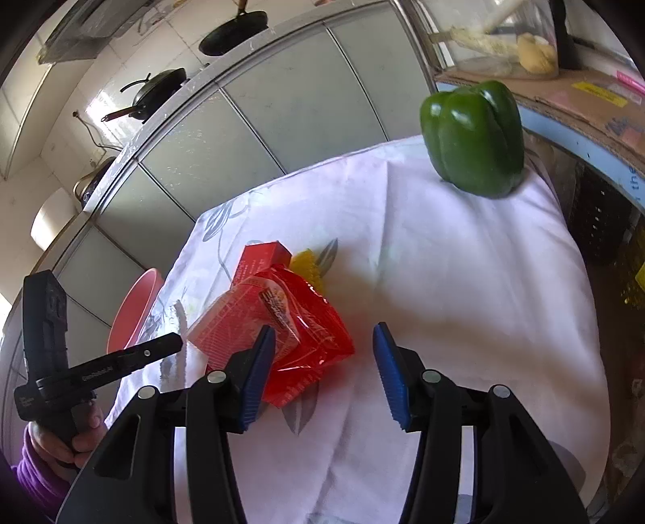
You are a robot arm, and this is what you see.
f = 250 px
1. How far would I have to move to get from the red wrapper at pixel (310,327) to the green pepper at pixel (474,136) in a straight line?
~157 mm.
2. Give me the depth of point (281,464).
~119 mm.
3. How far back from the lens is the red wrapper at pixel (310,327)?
~132 mm.
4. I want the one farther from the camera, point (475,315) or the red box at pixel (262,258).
The red box at pixel (262,258).
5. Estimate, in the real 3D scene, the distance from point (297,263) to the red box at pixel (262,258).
~31 mm.
